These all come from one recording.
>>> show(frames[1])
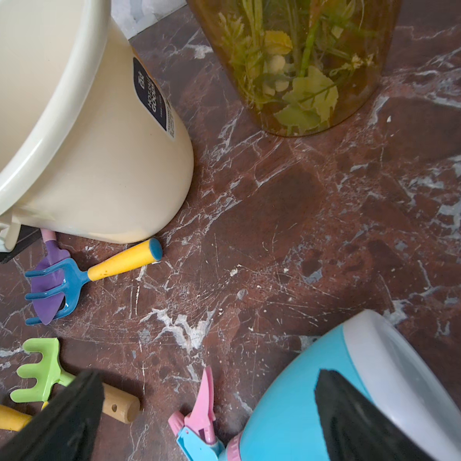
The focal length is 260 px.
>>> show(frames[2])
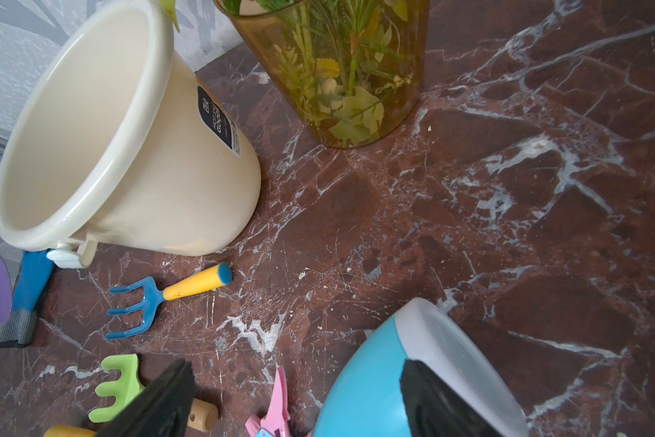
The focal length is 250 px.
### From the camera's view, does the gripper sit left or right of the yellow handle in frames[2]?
right

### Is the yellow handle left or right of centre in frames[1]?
left

